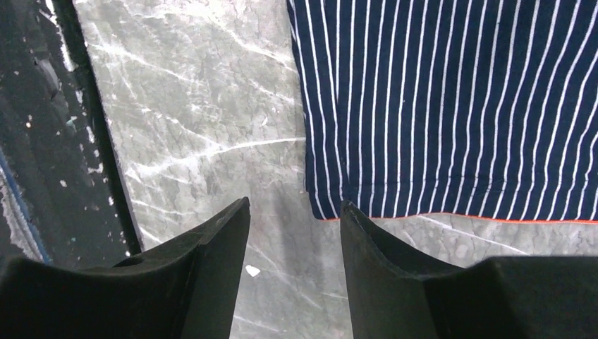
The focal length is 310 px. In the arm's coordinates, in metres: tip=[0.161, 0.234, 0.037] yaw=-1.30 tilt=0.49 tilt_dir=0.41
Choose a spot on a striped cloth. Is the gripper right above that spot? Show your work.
Striped cloth: pixel (449, 85)
Going straight down, the gripper lands at: (298, 181)
Error right in the picture ~ 0.074 m
Error up in the picture ~ 0.055 m
Picture right, in the arm's axes = (cos(yaw), sin(yaw)) = (cos(-1.30), sin(-1.30)) = (0.267, -0.964)
Picture up, in the arm's axes = (-sin(yaw), cos(yaw)) = (0.964, 0.267)
Move = error right * picture right + error up * picture up = 0.074 * (0.267, -0.964) + 0.055 * (0.964, 0.267) = (0.073, -0.057) m
Goal = tip + move = (0.161, 0.234) + (0.073, -0.057) = (0.234, 0.177) m
Distance to move = sqrt(0.073**2 + (-0.057)**2) = 0.093 m
Lined up (within 0.02 m)? 0.093 >= 0.02, so no
